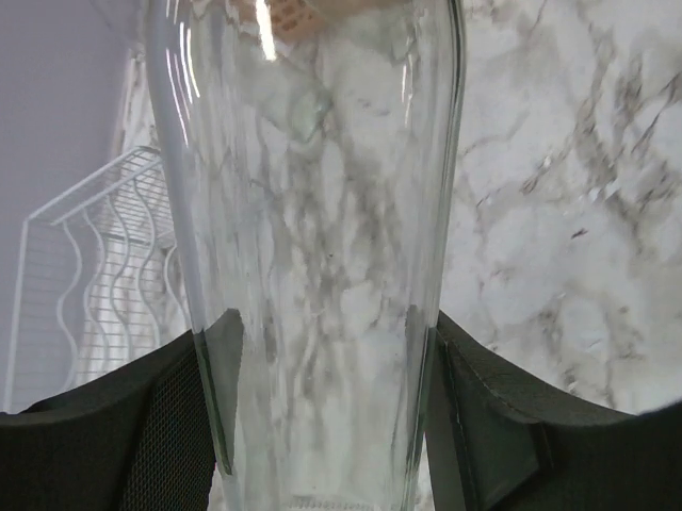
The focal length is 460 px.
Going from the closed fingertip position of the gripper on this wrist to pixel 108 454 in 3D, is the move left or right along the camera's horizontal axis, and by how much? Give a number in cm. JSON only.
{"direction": "left", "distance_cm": 2.7}

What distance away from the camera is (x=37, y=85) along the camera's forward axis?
2.105 feet

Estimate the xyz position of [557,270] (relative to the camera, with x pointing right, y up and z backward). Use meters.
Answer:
(0.139, -0.010, -0.292)

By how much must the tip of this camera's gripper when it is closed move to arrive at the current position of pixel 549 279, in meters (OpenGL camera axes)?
(0.139, 0.005, -0.145)

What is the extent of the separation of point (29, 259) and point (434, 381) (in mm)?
672

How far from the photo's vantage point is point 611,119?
0.948ft

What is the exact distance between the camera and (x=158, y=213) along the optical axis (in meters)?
0.592

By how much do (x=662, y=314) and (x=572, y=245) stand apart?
2.47 inches

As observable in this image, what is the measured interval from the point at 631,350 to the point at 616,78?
17.1cm

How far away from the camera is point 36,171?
0.633 metres

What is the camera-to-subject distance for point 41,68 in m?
0.647

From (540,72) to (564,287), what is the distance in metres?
0.153

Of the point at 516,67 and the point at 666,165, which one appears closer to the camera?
the point at 666,165

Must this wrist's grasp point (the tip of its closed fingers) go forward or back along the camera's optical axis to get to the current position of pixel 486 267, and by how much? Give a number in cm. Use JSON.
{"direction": "forward", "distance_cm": 17.1}

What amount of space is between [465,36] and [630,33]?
11.8 centimetres

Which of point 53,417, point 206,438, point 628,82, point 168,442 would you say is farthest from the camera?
point 628,82

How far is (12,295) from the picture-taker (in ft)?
1.972

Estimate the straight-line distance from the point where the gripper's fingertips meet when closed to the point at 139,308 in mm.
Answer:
499

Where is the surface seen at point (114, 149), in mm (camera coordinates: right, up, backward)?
(-346, 162, -708)

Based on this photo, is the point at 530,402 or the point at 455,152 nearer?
the point at 530,402

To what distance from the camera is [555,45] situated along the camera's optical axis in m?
0.320

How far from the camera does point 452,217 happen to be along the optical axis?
34.3 cm

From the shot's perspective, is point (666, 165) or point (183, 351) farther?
point (666, 165)

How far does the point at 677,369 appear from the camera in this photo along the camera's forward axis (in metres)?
0.245

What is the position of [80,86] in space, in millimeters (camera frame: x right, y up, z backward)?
(-387, 250, -688)

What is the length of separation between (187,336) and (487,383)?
0.236ft

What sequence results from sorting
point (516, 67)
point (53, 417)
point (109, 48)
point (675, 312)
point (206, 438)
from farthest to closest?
point (109, 48), point (516, 67), point (675, 312), point (206, 438), point (53, 417)
